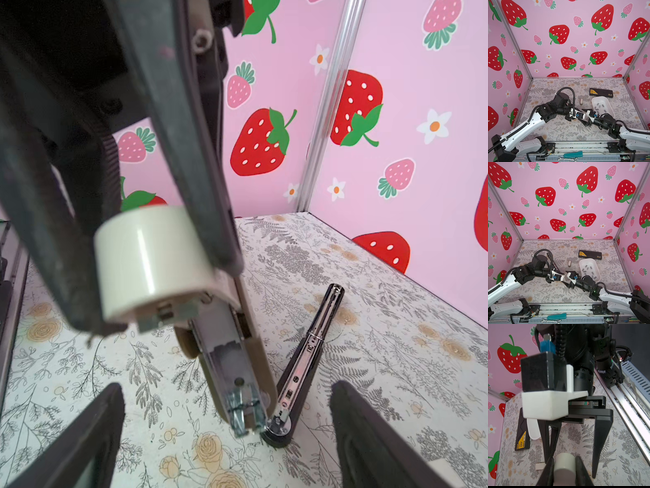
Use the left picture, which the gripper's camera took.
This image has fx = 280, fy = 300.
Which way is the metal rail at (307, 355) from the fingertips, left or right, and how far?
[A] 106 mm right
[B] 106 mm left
[A] 106 mm right
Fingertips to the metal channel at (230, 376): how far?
14 mm
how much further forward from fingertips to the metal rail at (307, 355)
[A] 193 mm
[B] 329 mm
[A] 193 mm
